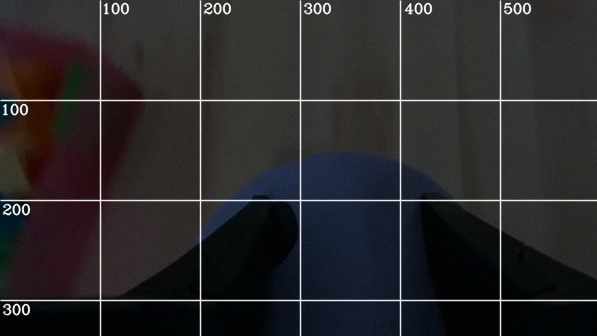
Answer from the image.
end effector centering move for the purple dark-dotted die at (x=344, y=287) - 0.3 cm to the left, 0.1 cm down
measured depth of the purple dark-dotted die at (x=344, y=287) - 8.3 cm
